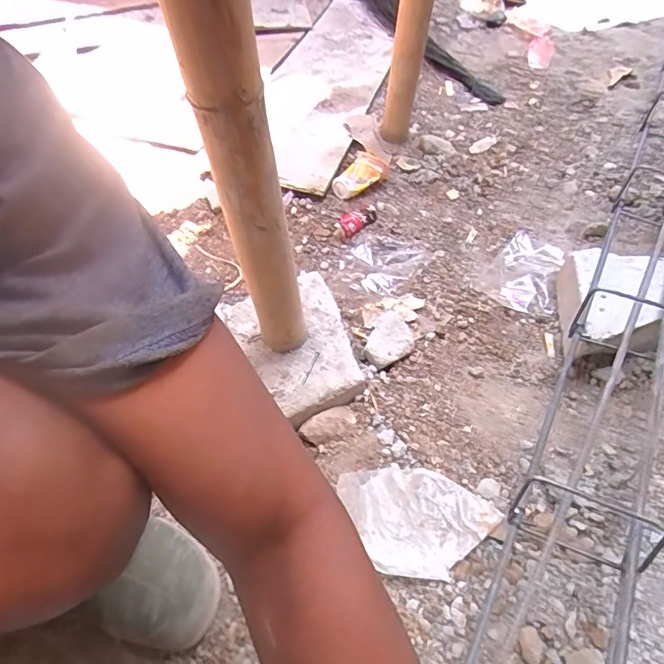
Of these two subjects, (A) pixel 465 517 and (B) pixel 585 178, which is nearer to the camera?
(A) pixel 465 517

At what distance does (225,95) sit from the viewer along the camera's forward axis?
34.0 centimetres

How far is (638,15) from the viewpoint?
3.844ft

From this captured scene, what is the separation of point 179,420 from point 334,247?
2.046 ft

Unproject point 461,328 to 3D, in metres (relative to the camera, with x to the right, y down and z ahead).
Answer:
(0.190, -0.005, 0.702)

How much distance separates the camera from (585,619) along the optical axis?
480 millimetres

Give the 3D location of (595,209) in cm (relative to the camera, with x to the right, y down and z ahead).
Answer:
(45.5, -21.2, 82.9)

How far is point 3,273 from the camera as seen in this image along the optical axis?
0.519 ft

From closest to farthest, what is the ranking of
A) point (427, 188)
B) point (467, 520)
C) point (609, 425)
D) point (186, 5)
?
point (186, 5) → point (467, 520) → point (609, 425) → point (427, 188)

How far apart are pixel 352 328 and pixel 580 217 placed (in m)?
0.456

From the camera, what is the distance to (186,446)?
18.6 cm

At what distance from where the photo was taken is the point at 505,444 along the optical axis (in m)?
0.602

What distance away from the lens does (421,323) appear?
700 millimetres

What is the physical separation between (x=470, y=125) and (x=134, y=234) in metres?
0.916

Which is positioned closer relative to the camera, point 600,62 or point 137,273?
point 137,273

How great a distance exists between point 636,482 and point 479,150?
2.030 feet

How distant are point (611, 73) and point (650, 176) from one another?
33.2 cm

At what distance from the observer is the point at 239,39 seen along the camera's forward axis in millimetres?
315

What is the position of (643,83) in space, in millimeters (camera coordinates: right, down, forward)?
(638, -511, 984)

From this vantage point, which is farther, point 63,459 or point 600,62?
point 600,62

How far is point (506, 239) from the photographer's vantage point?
0.799m

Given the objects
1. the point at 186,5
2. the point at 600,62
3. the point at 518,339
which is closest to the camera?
the point at 186,5

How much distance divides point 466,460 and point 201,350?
1.538ft
